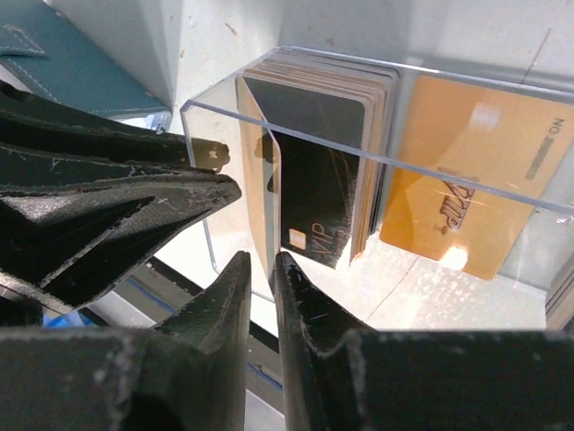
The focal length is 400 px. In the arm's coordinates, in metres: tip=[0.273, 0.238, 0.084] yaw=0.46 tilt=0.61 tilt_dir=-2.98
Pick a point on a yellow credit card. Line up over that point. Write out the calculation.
Yellow credit card: at (490, 135)
Where the gripper would land: (303, 211)
Offset right in the image ≈ 0.054 m
Offset up in the image ≈ 0.038 m
Image right, in the arm's axes = (cos(yaw), sin(yaw)) = (cos(0.46), sin(0.46)) = (0.896, 0.444)
Image up, in the arm's axes = (-sin(yaw), cos(yaw)) = (-0.444, 0.896)
Move = offset right × image right + offset up × image up = 0.054 × (0.896, 0.444) + 0.038 × (-0.444, 0.896) = (0.032, 0.058) m
Target = tip + move = (0.273, 0.238) + (0.032, 0.058) = (0.305, 0.296) m
Length of the move = √(0.032² + 0.058²) = 0.066 m
Lined up before moving (within 0.02 m)? 0.066 ≥ 0.02, so no
